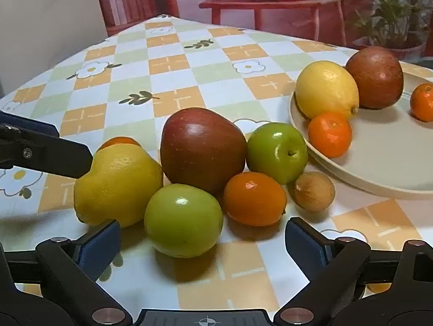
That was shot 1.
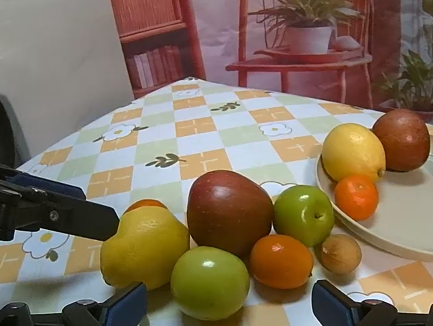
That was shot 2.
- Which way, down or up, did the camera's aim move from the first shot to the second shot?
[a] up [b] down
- a
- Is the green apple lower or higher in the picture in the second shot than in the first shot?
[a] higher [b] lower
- b
